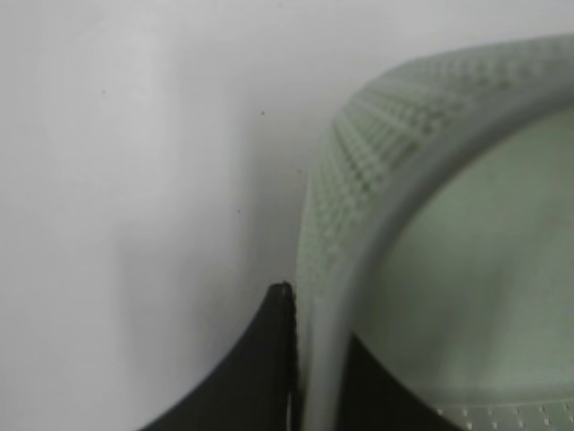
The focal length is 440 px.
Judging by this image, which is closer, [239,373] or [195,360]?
[239,373]

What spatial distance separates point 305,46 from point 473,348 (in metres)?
0.134

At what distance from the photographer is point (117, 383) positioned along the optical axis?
0.185m

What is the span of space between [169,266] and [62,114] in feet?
0.223

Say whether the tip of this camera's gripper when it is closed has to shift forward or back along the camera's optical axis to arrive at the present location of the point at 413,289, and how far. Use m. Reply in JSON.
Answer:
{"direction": "forward", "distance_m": 0.043}

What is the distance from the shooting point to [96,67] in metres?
0.155

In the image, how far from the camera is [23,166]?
16.1 cm

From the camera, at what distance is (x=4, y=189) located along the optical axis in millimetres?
162

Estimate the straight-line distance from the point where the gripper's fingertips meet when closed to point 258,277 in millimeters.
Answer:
62

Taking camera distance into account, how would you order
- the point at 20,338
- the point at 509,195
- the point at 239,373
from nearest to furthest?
the point at 239,373
the point at 509,195
the point at 20,338

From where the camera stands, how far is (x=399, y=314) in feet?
0.545

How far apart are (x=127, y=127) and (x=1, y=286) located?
3.12 inches

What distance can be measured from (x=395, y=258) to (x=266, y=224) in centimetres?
5.2

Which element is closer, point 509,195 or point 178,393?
point 509,195

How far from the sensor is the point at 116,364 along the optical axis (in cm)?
18.3

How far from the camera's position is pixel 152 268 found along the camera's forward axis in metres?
0.175

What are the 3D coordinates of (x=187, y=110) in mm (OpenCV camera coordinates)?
(-37, -34, 162)

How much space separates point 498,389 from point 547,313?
0.123 ft

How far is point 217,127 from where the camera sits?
6.49 inches

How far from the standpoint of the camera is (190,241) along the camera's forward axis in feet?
0.572

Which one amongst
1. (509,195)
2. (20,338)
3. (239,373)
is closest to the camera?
(239,373)

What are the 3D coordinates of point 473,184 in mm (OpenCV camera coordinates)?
(62, -6, 151)

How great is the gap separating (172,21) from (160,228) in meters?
0.076

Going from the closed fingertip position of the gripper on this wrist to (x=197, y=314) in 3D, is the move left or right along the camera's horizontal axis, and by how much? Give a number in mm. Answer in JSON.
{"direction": "left", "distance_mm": 40}

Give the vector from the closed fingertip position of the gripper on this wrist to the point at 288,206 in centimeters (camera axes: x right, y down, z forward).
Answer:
(-0.3, -3.1, 5.4)

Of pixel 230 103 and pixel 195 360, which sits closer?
pixel 230 103

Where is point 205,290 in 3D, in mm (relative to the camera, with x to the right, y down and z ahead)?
(-34, 36, 180)
